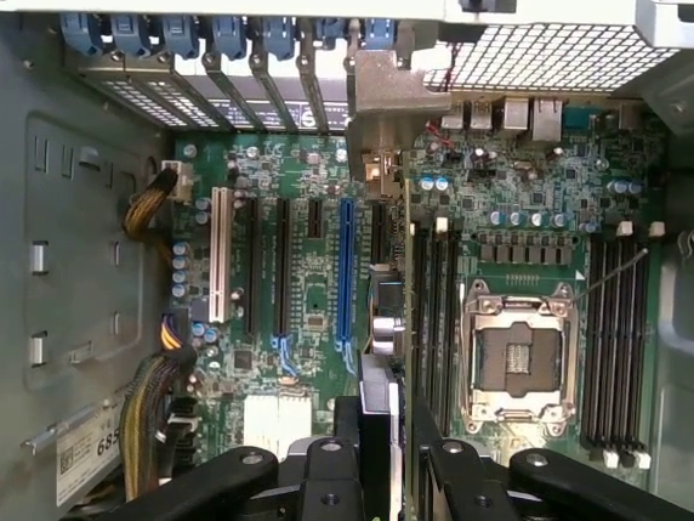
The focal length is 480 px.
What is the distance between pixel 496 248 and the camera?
308 millimetres

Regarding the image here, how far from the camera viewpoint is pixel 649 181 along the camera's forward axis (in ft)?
1.016

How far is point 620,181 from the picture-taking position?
11.97 inches

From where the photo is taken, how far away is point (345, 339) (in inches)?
12.31

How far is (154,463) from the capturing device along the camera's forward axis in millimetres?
249

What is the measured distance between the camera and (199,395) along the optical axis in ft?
1.040

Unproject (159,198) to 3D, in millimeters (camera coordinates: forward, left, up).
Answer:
(251, 98, 32)

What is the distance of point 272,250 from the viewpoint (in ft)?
1.025

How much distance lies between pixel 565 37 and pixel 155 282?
0.257 metres

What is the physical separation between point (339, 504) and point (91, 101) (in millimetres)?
222

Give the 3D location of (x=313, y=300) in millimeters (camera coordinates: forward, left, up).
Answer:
(314, 22, -26)

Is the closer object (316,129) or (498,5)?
(498,5)

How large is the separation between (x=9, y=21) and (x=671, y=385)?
389 millimetres

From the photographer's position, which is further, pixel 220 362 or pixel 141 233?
pixel 220 362

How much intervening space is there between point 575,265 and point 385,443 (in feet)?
0.762

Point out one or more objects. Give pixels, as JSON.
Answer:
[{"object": "gpu", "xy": [384, 321]}]

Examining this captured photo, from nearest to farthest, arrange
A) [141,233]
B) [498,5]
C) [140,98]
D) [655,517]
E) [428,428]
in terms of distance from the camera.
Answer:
[655,517] < [428,428] < [498,5] < [140,98] < [141,233]

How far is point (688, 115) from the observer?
0.242 meters
